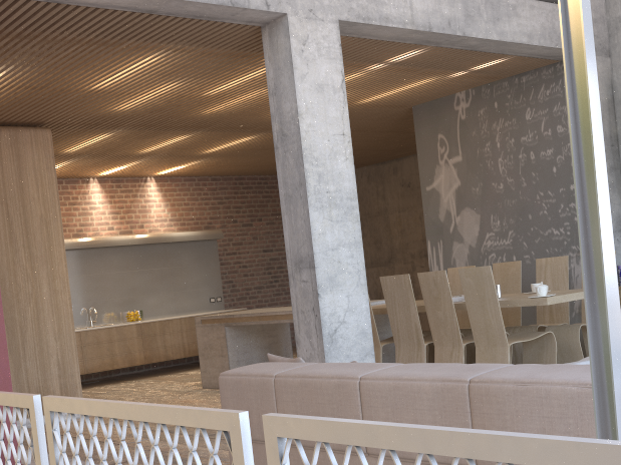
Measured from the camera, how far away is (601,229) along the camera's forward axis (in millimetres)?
2280

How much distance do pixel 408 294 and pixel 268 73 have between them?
237 centimetres

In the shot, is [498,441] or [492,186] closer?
[498,441]

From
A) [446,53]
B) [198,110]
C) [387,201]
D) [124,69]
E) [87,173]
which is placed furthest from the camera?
[387,201]

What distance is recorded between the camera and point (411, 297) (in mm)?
7950

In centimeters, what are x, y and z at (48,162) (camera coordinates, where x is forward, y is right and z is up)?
(957, -286, 76)

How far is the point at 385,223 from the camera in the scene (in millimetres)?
16799

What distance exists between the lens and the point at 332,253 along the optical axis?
6.85 metres

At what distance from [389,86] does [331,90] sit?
3.13 meters

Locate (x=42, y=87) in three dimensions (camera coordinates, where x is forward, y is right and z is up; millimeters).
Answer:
(8102, -2460, 1326)

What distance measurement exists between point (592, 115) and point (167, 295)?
12592 millimetres

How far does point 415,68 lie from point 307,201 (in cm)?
309

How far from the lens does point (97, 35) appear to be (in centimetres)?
680

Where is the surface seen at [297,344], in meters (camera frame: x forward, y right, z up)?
(6.92, -0.10, -0.89)

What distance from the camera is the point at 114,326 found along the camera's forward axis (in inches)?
513

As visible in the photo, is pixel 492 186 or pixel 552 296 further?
pixel 492 186

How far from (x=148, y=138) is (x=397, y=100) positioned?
319cm

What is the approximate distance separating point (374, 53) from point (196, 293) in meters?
7.40

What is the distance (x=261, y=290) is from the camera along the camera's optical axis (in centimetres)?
1627

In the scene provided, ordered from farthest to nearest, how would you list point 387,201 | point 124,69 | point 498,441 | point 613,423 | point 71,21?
1. point 387,201
2. point 124,69
3. point 71,21
4. point 613,423
5. point 498,441

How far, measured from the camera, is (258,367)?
4.71m

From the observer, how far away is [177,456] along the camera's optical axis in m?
1.82

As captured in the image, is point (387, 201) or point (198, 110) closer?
point (198, 110)
